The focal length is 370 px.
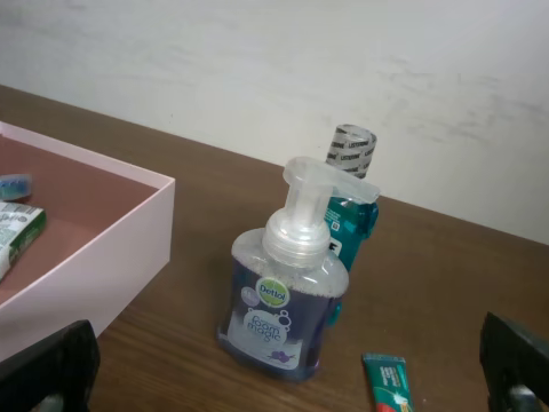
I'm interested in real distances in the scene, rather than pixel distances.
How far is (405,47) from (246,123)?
0.27 meters

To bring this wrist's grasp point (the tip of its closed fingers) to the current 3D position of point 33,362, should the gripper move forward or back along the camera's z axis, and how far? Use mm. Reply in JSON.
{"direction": "back", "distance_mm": 23}

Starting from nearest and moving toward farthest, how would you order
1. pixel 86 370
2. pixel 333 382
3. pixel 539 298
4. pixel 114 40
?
pixel 86 370 → pixel 333 382 → pixel 539 298 → pixel 114 40

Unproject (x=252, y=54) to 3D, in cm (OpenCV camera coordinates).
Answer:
(-3.5, -23.8, 58.0)

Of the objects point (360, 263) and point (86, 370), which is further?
point (360, 263)

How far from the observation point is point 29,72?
68.9cm

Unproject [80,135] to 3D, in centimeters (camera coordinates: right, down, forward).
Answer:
(-30.7, -11.2, 58.5)

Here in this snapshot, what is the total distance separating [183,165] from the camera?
56.8cm

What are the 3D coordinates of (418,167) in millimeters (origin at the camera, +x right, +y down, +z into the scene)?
(232, -62, 597)

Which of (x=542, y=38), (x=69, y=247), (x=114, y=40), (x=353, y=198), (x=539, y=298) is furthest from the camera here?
(x=114, y=40)

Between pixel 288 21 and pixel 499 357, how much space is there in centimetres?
55.8

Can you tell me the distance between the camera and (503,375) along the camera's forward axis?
8.4cm

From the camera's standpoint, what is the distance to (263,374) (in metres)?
0.28

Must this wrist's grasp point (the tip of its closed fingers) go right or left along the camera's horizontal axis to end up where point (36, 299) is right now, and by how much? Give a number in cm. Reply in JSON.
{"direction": "left", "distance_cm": 12.9}

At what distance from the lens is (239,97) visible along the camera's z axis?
2.018ft

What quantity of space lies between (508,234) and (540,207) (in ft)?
0.20

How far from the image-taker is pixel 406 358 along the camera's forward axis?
0.33 m

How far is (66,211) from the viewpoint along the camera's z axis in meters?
0.38

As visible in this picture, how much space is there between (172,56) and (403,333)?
0.54 meters

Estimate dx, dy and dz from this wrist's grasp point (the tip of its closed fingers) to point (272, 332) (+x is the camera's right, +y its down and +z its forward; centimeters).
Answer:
(-0.1, 5.3, 16.3)

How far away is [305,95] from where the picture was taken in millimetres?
588

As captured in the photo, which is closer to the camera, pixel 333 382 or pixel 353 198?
pixel 353 198

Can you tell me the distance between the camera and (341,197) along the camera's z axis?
27.4 centimetres

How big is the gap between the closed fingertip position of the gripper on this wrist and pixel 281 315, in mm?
158

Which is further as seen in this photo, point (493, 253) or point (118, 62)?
point (118, 62)

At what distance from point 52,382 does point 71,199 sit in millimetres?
339

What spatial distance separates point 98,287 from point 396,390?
0.23 m
